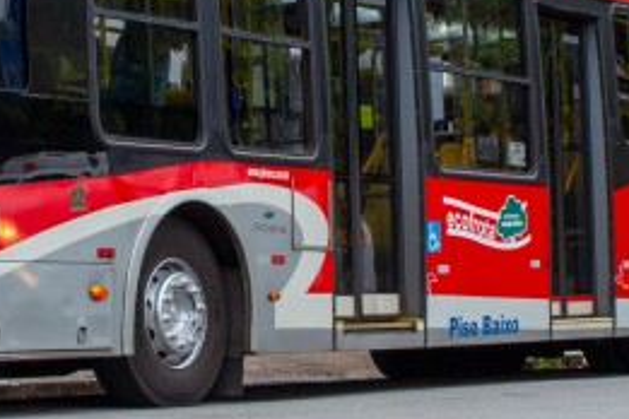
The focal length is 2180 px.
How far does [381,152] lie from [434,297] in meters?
1.06

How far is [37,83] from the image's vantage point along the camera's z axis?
35.6 feet

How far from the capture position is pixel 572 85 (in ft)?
55.5

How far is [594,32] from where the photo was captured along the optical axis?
1724 centimetres

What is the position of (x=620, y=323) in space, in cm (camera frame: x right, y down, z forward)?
(240, 89, 1736)

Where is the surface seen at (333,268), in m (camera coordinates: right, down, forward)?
(0.12, 0.36, 13.36)

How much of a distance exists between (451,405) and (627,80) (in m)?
5.66

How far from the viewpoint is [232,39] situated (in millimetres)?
12459

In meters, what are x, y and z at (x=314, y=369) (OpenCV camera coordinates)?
(0.00, 1.35, 18.50)

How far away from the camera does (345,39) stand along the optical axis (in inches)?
544

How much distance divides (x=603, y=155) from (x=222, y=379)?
5.44 m

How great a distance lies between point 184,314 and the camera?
1203 centimetres

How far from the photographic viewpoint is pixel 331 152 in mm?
13386

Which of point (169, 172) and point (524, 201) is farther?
point (524, 201)

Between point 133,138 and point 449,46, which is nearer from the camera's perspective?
point 133,138

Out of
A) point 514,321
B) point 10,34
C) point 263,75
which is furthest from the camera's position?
point 514,321

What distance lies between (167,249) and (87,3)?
147 cm

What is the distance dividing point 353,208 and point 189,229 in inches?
72.7

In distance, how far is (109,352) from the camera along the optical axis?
11288mm

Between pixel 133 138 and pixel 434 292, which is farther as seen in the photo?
pixel 434 292

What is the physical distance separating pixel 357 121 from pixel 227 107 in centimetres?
171

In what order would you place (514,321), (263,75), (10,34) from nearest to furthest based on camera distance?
(10,34)
(263,75)
(514,321)

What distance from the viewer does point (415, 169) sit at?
14.4 meters
